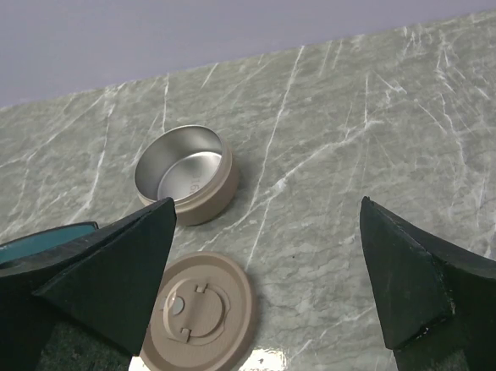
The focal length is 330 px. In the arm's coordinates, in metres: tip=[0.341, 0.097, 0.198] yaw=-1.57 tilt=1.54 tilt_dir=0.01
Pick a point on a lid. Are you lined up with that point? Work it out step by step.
Lid: pixel (201, 324)
Where the gripper would land if lowered straight down: (324, 315)
Gap right in the image ≈ -0.109 m
Gap up in the image ≈ -0.008 m
Image right, in the arm's axes = (cos(yaw), sin(yaw)) = (cos(-1.57), sin(-1.57)) = (0.001, -1.000)
Image up, in the arm's axes = (-sin(yaw), cos(yaw)) = (1.000, 0.001)
Move = gap right × image right + gap up × image up = -0.109 × (0.001, -1.000) + (-0.008) × (1.000, 0.001) = (-0.008, 0.109) m
New position = tip + move = (0.341, 0.097) + (-0.008, 0.109) = (0.333, 0.206) m
Distance to move = √((-0.008)² + 0.109²) = 0.109 m
Lined up (within 0.02 m)? 0.109 ≥ 0.02, so no
